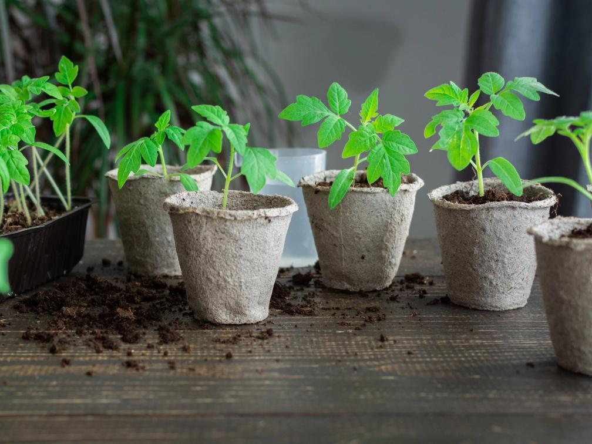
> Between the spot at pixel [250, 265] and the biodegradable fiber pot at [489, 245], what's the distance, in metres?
0.150 metres
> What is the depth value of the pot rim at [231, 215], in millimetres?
618 millimetres
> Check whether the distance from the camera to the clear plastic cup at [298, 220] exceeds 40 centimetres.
yes
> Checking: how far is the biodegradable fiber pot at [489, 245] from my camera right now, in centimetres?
64.9 centimetres
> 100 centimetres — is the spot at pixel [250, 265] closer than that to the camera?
yes
